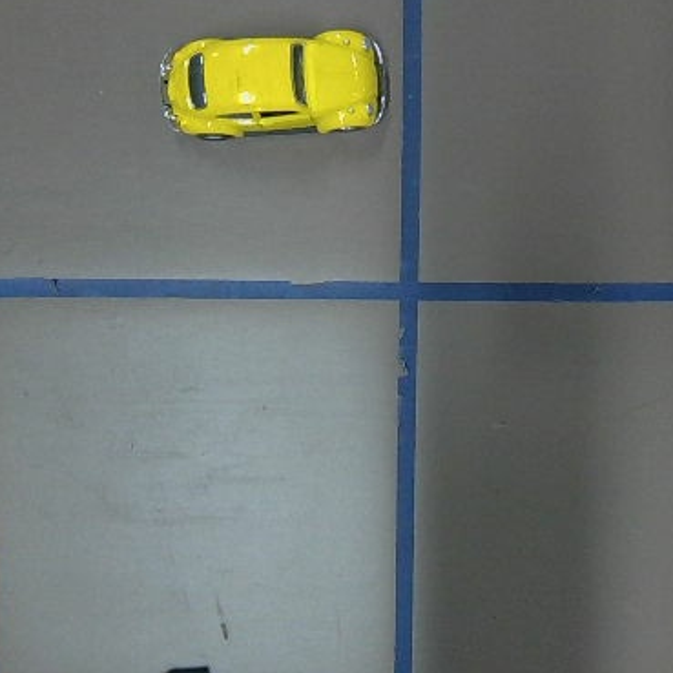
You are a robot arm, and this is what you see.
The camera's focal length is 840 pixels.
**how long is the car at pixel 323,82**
11.5cm

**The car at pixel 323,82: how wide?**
4.4cm

